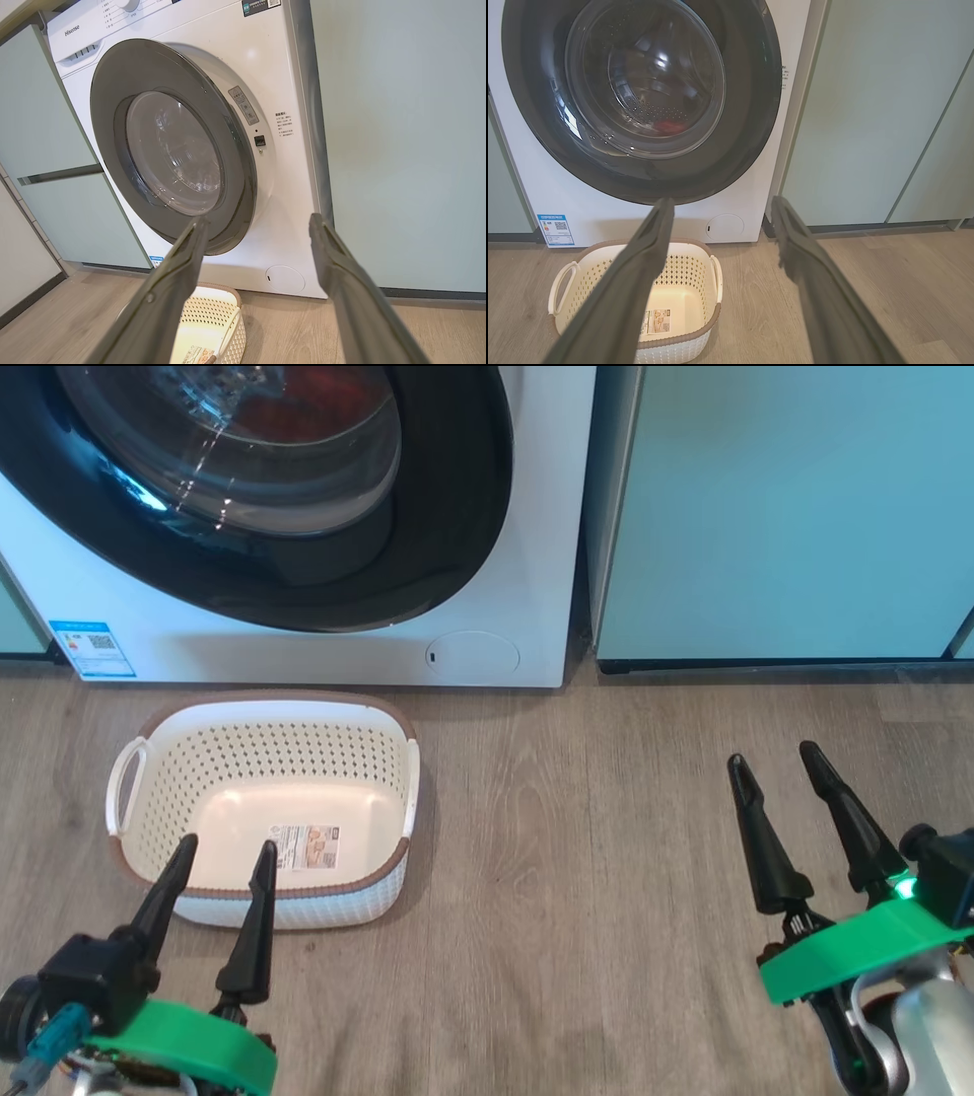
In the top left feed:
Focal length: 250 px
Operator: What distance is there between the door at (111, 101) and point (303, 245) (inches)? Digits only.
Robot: 23.1
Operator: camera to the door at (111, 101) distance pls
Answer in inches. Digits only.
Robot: 23.8
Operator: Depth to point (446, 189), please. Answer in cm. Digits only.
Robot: 44.3
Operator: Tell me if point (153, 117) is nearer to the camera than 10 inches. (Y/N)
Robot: N.
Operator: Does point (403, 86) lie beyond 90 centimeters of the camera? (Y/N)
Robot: N.
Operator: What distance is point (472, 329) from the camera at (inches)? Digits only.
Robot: 20.5
